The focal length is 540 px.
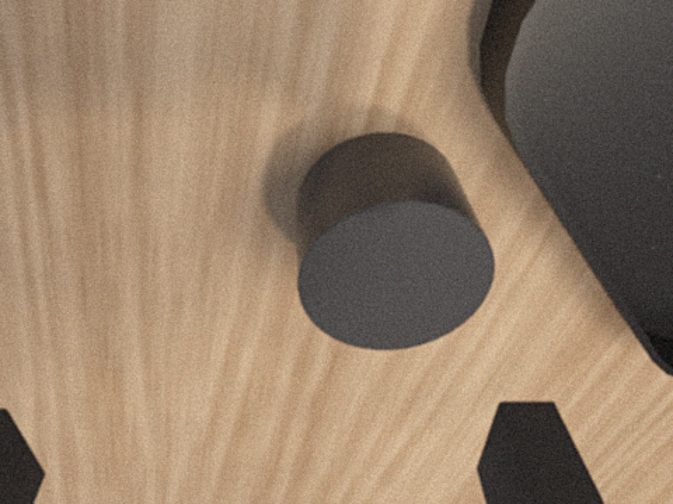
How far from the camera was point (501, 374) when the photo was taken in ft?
0.87

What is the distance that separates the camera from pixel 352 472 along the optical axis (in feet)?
1.02

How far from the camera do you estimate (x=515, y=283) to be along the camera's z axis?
0.23m

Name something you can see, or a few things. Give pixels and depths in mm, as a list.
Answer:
- cylinder (389,244): 156 mm

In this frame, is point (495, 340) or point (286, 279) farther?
point (495, 340)

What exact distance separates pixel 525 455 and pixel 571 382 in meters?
0.21

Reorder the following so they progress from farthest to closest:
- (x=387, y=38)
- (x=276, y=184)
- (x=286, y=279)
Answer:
(x=286, y=279)
(x=276, y=184)
(x=387, y=38)

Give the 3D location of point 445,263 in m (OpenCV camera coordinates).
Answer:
(0.032, 0.004, 0.162)

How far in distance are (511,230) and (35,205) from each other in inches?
7.00

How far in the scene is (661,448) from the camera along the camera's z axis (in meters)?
0.32

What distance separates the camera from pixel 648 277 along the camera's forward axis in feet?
0.75

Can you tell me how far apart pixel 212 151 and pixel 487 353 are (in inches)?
6.18

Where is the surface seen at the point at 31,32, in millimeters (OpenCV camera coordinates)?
(-90, -65, 154)

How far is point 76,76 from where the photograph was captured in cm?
16.3

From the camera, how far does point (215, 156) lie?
7.21 inches

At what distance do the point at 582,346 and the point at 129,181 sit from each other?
21.1 cm

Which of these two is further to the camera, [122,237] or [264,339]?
[264,339]

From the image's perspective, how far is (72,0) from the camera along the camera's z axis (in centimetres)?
15.0
